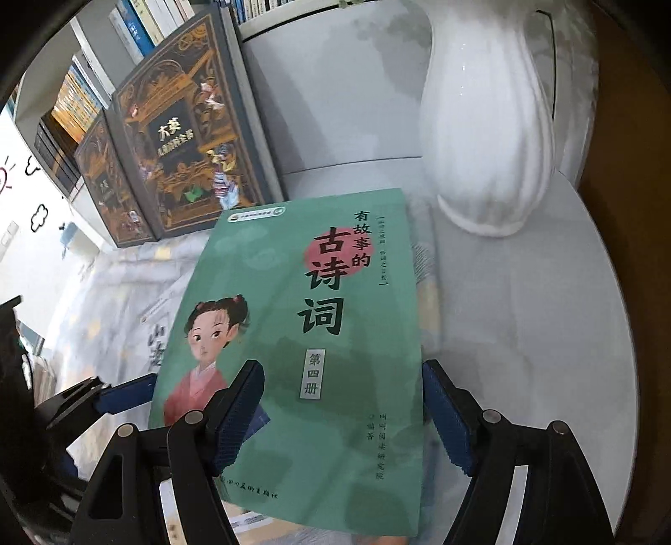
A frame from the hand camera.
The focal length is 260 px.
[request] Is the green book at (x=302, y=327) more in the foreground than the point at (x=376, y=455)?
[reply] no
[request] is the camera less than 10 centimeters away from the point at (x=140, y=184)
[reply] no
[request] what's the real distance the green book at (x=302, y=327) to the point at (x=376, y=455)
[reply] About 82 millimeters apart.
